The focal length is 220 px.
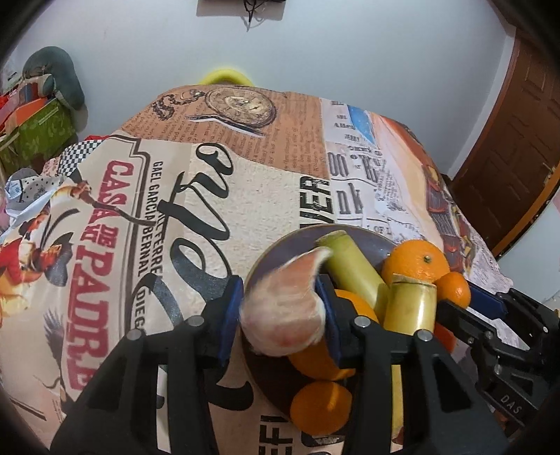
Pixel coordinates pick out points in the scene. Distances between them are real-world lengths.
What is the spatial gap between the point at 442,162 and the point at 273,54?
1.739m

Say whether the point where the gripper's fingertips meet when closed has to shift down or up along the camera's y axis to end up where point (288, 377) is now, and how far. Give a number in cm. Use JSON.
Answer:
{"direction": "down", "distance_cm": 6.5}

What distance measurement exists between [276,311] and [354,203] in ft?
0.659

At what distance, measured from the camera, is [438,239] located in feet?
0.801

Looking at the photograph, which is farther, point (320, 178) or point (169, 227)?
point (320, 178)

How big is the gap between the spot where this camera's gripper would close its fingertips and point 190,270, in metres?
0.075

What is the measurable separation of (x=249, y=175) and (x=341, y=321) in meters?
0.206

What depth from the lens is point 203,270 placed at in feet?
0.529

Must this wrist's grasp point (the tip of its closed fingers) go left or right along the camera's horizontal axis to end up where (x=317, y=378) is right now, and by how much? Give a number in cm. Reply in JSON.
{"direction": "right", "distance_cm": 2.2}

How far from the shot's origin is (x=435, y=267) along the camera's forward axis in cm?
14.2

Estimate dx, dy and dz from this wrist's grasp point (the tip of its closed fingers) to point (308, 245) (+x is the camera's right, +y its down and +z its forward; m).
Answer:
(0.025, -0.018, 0.059)

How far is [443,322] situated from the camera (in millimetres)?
103

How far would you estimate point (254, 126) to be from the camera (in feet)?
1.021

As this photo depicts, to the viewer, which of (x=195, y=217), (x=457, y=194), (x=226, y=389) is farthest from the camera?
(x=457, y=194)

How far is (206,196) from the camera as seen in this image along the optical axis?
0.672 ft

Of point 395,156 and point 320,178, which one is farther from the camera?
point 395,156

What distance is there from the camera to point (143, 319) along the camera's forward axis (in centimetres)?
12.6

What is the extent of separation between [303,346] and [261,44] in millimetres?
1166

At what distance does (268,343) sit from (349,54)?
4.213ft

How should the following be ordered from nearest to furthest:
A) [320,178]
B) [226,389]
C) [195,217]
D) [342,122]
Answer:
[226,389], [195,217], [320,178], [342,122]

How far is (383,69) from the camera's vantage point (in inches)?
35.54

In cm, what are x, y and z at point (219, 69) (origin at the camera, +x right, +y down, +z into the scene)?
(-30.7, -78.3, 83.8)

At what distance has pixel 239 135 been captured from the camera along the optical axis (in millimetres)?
286

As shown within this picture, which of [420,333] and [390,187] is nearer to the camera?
[420,333]

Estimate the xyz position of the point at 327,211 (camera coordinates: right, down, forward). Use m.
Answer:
(0.055, -0.017, 0.248)

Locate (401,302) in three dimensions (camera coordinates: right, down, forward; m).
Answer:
(0.073, 0.046, 0.109)

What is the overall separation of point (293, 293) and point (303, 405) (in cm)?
6.6
